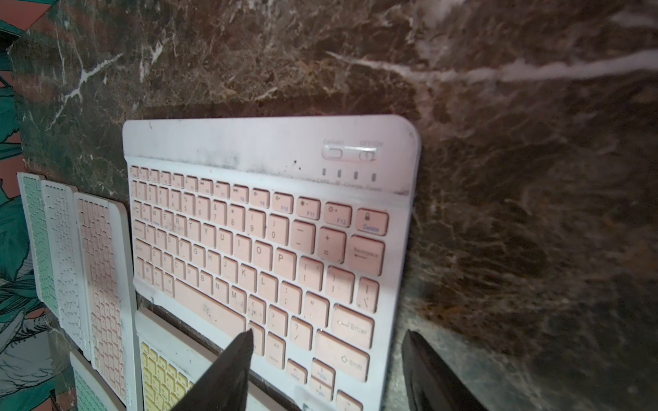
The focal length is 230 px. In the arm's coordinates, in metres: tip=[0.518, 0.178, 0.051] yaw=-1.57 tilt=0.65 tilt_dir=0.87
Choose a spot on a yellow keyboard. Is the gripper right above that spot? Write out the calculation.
Yellow keyboard: at (167, 386)
Spot straight below the gripper: (349, 318)
Gap right in the picture ≈ -0.203 m
Gap up in the picture ≈ -0.124 m
Picture right, in the arm's axes = (cos(yaw), sin(yaw)) = (cos(-1.57), sin(-1.57)) = (0.001, -1.000)
Picture up, in the arm's axes = (-sin(yaw), cos(yaw)) = (1.000, 0.001)
Move = gap right · picture right + gap up · picture up = -0.203 · (0.001, -1.000) + (-0.124) · (1.000, 0.001) = (-0.124, 0.203) m
Goal = tip + move = (0.518, 0.178) + (-0.124, 0.203) = (0.394, 0.381) m
Distance to move = √((-0.124)² + 0.203²) = 0.238 m
Lined up (within 0.02 m)? 0.238 ≥ 0.02, so no
